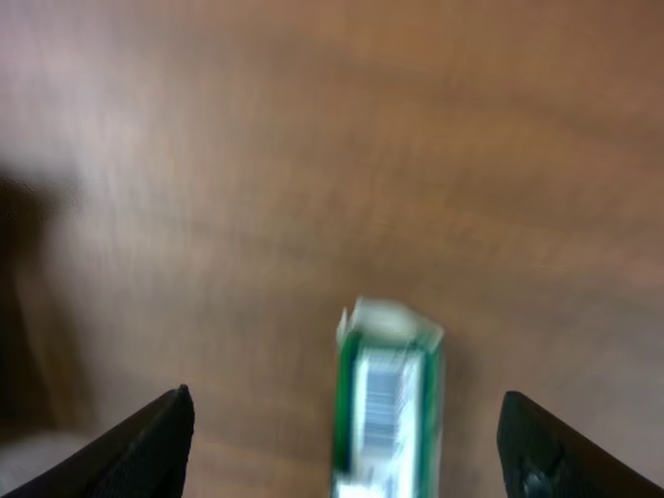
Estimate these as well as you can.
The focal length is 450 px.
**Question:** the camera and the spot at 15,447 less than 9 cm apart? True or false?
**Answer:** false

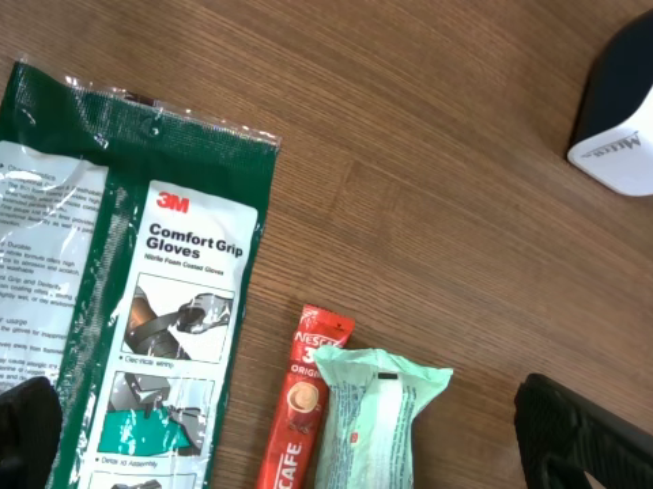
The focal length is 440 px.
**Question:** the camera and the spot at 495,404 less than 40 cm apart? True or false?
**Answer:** true

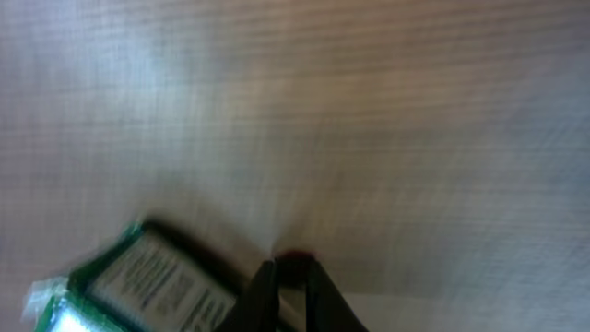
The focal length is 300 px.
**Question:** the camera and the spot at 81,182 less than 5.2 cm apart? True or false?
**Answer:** false

